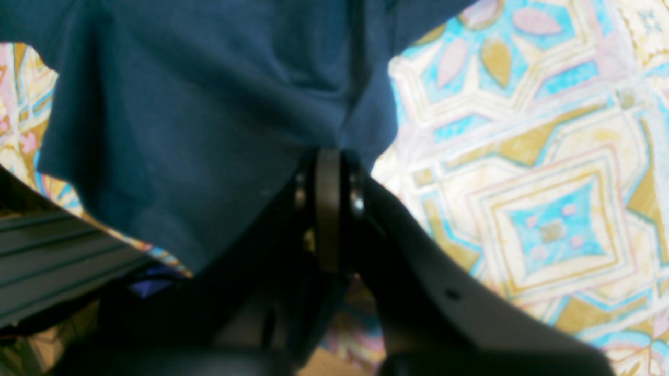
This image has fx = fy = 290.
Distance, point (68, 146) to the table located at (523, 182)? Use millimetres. 188 millimetres
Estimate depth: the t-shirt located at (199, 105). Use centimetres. 11.8 centimetres
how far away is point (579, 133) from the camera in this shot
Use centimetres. 10.4 centimetres
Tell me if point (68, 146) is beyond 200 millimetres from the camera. no
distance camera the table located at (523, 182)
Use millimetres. 109 millimetres
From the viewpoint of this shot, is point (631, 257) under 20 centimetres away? yes
